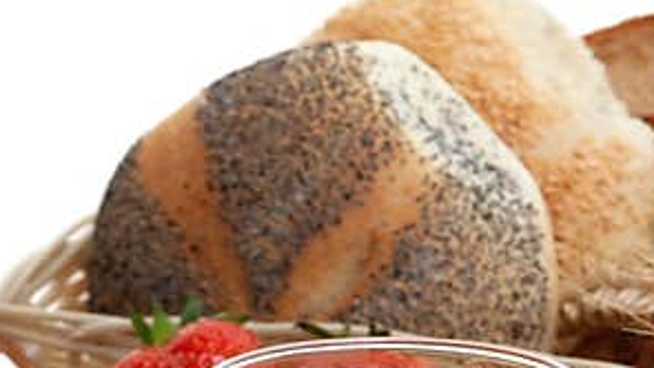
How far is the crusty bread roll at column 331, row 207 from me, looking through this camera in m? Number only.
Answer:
0.998
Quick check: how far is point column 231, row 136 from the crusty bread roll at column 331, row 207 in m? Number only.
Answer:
0.035
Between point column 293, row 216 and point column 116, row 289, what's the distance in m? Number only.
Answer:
0.060
